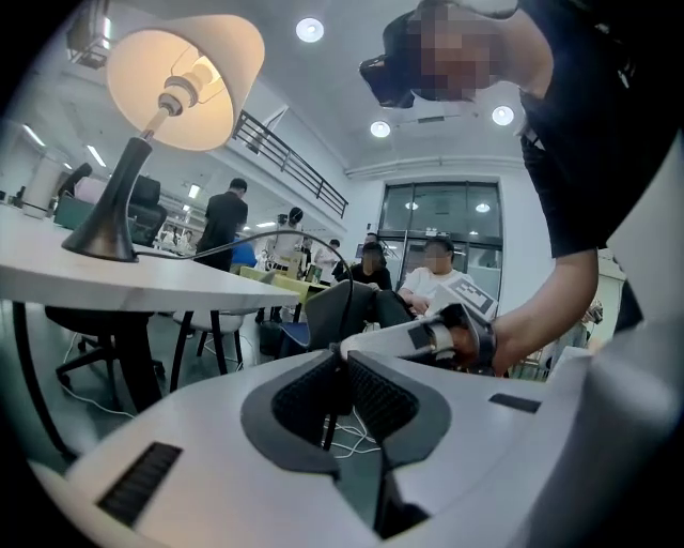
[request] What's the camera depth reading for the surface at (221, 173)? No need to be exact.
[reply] 245cm
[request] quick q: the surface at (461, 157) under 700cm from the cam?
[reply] yes
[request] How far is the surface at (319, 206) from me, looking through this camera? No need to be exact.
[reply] 416cm
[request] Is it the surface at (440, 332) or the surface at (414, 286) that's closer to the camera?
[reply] the surface at (440, 332)
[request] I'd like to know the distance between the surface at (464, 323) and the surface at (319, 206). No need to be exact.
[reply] 451cm
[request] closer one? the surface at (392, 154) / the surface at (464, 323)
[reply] the surface at (464, 323)
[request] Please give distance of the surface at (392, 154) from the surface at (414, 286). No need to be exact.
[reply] 512cm
